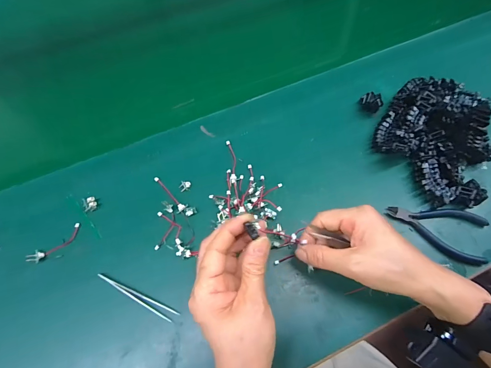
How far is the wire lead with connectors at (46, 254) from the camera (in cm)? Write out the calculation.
Edge pixels: (27, 262), (81, 226)
Real size parallel to the image plane ≈ 7.6 cm
Size in pixels = √((81 - 27)² + (262 - 226)²) = 65 px
Focal length ≈ 290 px
Distance from the camera = focal length · real size / size in pixels = 290 · 7.6 / 65 = 33.9 cm
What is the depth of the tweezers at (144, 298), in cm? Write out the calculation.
Edge pixels: (99, 273), (177, 315)
Real size parallel to the image plane ≈ 9.9 cm
Size in pixels = √((177 - 99)² + (315 - 273)²) = 89 px
Distance from the camera = focal length · real size / size in pixels = 290 · 9.9 / 89 = 32.3 cm
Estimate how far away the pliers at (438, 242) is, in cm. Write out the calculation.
Edge pixels: (384, 210), (488, 262)
Real size parallel to the image plane ≈ 14.0 cm
Size in pixels = √((488 - 384)² + (262 - 210)²) = 116 px
Distance from the camera = focal length · real size / size in pixels = 290 · 14.0 / 116 = 35.0 cm
